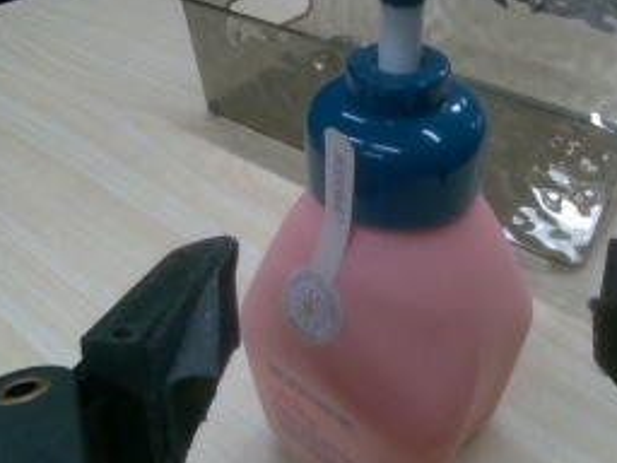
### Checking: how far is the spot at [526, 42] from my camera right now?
Looks like 34.2 centimetres.

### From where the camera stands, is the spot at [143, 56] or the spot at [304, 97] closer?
The spot at [304, 97] is nearer.

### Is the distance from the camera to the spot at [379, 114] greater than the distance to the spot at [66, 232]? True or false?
false

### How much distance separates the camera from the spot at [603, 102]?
Around 32.6 centimetres.

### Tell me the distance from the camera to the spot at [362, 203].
It's roughly 10.3 centimetres from the lens.

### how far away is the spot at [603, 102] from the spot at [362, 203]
Best guess: 30.1 centimetres.

